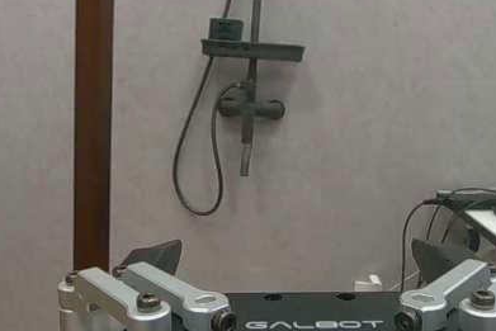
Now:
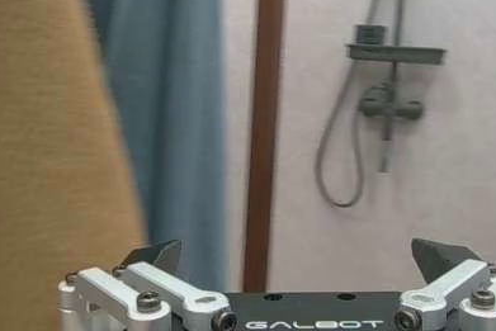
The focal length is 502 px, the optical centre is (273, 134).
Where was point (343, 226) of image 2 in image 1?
[204, 235]
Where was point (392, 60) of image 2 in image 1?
[250, 57]
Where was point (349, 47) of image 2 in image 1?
[204, 43]
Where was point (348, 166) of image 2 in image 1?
[207, 171]
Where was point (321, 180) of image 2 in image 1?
[178, 187]
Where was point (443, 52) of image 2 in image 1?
[302, 49]
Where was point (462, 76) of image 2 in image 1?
[321, 74]
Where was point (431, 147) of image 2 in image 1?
[293, 148]
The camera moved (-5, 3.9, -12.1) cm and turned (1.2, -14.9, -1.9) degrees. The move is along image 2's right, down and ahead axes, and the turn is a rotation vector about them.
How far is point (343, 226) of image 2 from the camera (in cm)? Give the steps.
In image 1: (204, 235)
Lens distortion: small
Without the rotation = (204, 235) rotated by (-1.2, 14.9, 1.9) degrees = (332, 246)
Disparity in y = 246 - 226 = 20 px
Pixels from centre = 246 - 134 = 112 px
Depth = (focal length · move down - pixels from centre · move ahead) / disparity = (502 · 3.9 - 112 · (-12.1)) / 20 = (1957.8 - (-1355.2)) / 20 = 3313 / 20 = 165.7 cm
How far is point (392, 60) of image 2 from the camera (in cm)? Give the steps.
In image 1: (250, 57)
Lens distortion: small
Without the rotation = (250, 57) rotated by (-1.2, 14.9, 1.9) degrees = (385, 68)
Disparity in y = 68 - 60 = 8 px, too small to triangulate
Depth ≈ 144.6 cm
